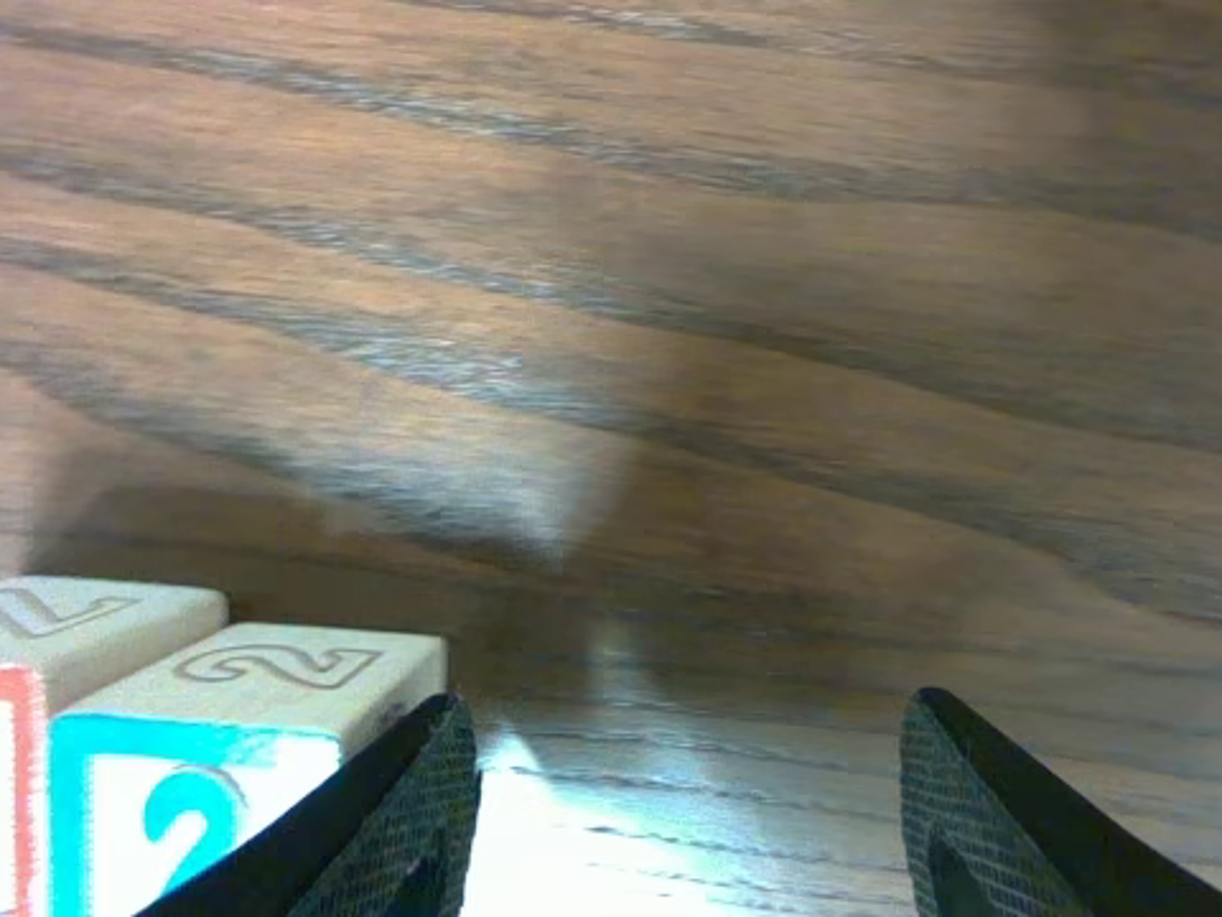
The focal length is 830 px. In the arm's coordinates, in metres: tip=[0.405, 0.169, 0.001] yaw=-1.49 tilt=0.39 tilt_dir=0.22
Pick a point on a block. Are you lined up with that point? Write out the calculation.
Block: at (202, 742)
Spot straight below the gripper: (681, 720)
Gap right in the image ~ -0.045 m
Gap up in the image ~ 0.008 m, ignoring height (the point only appears below the landing spot because of the viewpoint)
Image right, in the arm's axes = (cos(yaw), sin(yaw)) = (cos(-1.49), sin(-1.49)) = (0.081, -0.997)
Image up, in the arm's axes = (-sin(yaw), cos(yaw)) = (0.997, 0.081)
Move = gap right * image right + gap up * image up = -0.045 * (0.081, -0.997) + 0.008 * (0.997, 0.081) = (0.004, 0.046) m
New position = tip + move = (0.405, 0.169) + (0.004, 0.046) = (0.409, 0.215) m
Distance to move = sqrt(0.004**2 + 0.046**2) = 0.046 m
Lined up (within 0.02 m)? 0.046 >= 0.02, so no
